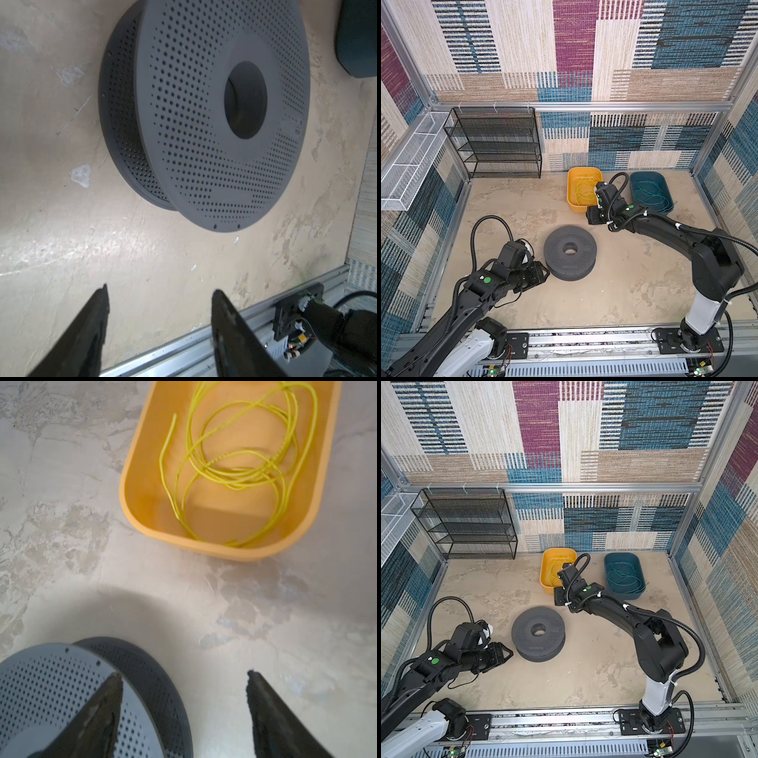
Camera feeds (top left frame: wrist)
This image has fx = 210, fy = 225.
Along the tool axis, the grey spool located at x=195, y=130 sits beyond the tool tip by 80 mm.
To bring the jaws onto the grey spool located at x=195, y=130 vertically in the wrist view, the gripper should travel 53 mm up.
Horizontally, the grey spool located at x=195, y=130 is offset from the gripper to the right.
